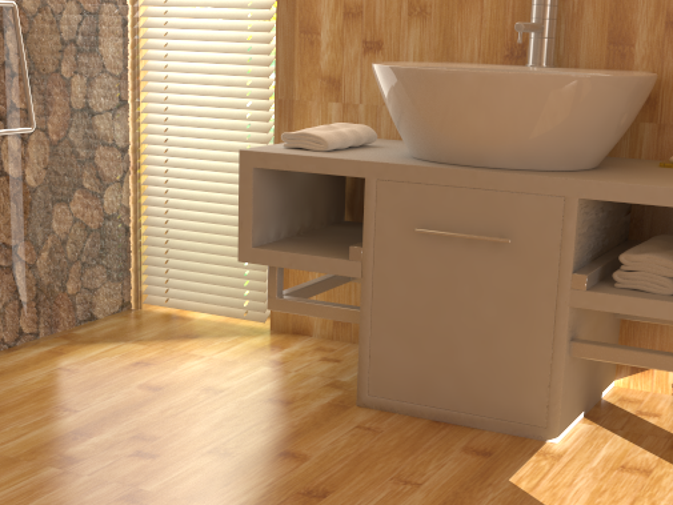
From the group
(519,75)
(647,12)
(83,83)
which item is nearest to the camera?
(519,75)

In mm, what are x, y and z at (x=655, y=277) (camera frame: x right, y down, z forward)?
(657, 53, 2442)

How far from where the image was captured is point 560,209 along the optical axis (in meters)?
2.45

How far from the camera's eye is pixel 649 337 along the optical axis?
2.91 metres

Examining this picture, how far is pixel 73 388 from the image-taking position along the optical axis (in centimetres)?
280

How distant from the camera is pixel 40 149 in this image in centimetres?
312

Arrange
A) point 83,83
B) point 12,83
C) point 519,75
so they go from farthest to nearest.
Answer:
1. point 83,83
2. point 12,83
3. point 519,75

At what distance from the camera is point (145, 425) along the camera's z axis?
256 cm

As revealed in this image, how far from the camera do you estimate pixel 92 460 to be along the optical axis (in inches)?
92.2

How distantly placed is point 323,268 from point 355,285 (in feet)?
1.77

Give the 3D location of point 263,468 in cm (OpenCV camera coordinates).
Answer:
(-15, 43, 233)

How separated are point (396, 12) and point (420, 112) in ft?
1.94

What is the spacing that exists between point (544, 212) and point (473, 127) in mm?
235

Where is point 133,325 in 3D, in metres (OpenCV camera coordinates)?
(-0.58, 0.21, 3.40)

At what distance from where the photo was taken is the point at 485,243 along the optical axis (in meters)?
2.53

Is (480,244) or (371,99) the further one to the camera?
(371,99)

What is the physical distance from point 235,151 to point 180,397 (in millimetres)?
865

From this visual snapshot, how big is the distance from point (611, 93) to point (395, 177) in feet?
1.60

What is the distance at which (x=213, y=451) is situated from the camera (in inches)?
95.2

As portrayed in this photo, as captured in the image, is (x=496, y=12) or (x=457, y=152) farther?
(x=496, y=12)

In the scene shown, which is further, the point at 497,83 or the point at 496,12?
the point at 496,12

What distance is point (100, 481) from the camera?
2.23 metres

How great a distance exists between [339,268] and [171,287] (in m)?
0.96
